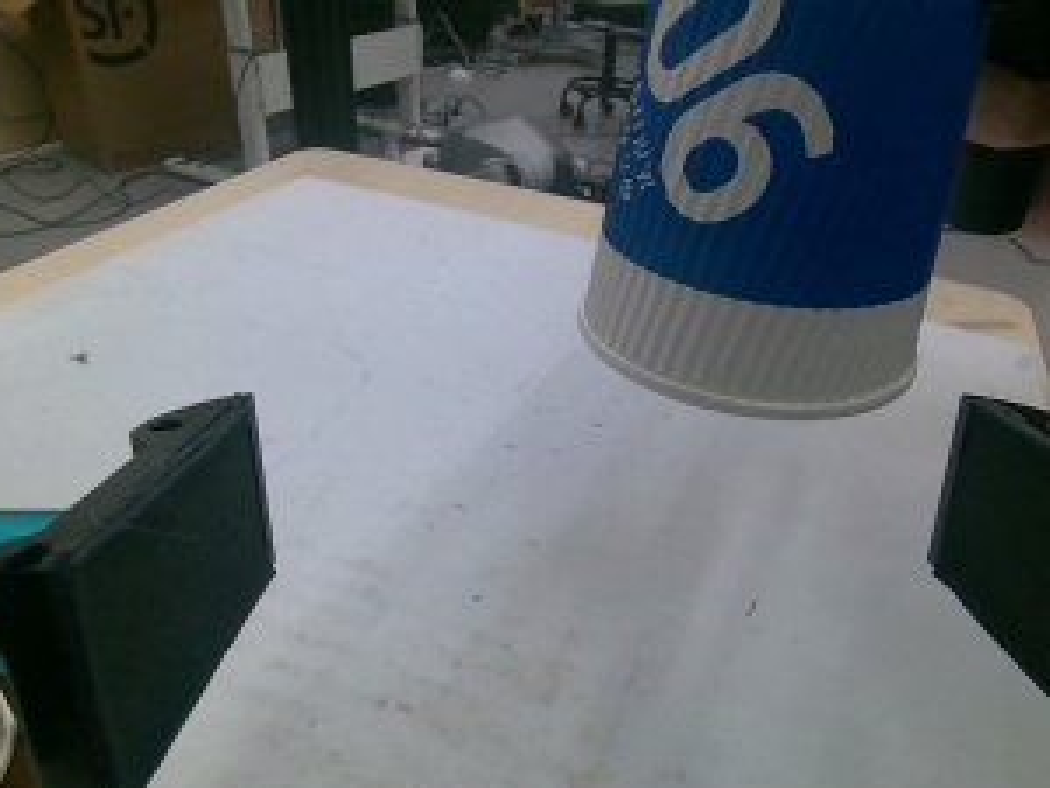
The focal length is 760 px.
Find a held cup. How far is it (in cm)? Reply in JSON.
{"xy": [771, 194], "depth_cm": 13.3}
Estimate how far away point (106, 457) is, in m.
0.301
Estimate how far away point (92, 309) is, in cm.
39.2
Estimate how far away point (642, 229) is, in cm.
14.9
